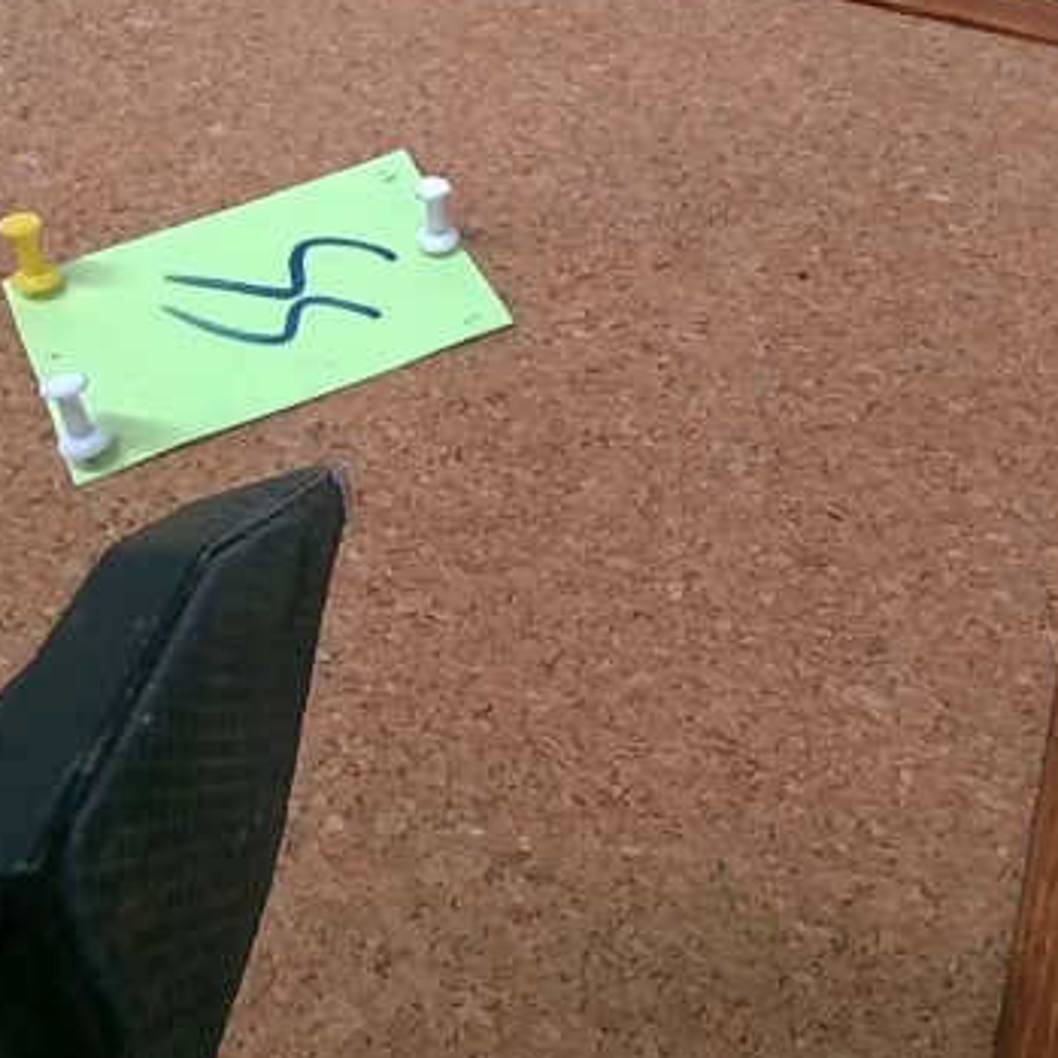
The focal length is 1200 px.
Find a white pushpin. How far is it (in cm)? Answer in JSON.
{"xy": [83, 441], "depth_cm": 18.1}
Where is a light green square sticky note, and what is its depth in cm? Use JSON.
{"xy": [210, 325], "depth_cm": 20.4}
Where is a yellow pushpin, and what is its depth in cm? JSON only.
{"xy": [34, 280], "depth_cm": 20.6}
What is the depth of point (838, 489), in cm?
18.5
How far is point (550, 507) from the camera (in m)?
0.181
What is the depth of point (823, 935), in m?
0.142
